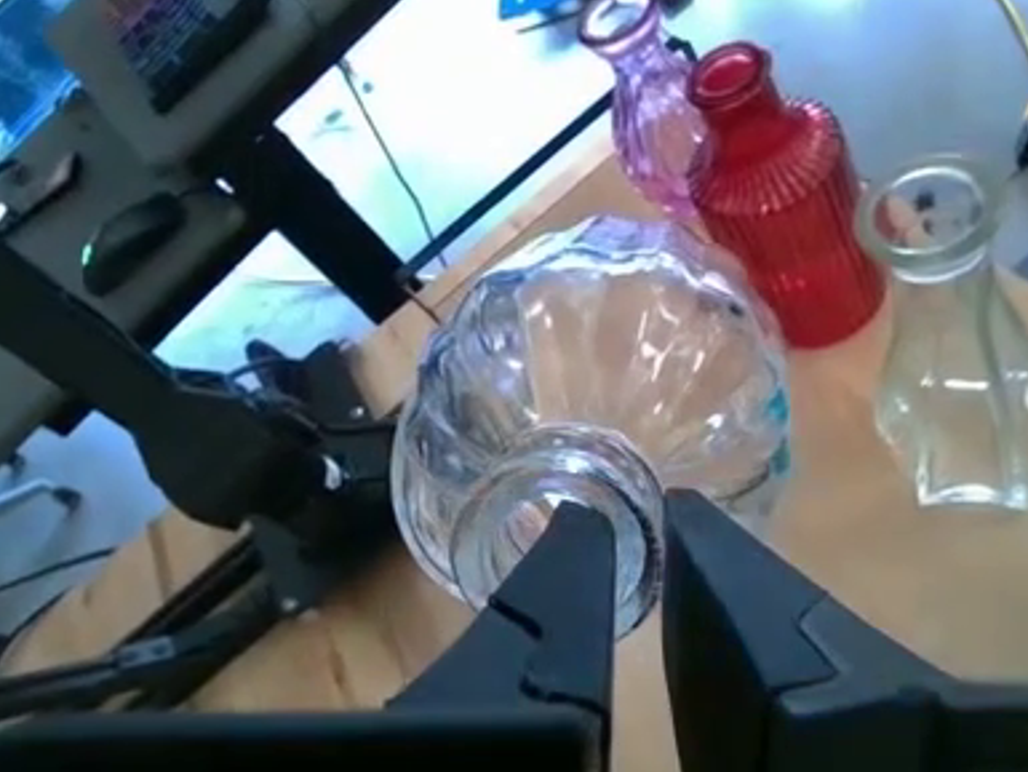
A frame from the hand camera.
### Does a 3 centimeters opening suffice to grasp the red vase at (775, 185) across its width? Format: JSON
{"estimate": false}

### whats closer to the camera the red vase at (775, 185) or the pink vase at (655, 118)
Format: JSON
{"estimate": "red vase"}

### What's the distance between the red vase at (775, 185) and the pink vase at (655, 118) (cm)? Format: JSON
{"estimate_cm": 10.5}

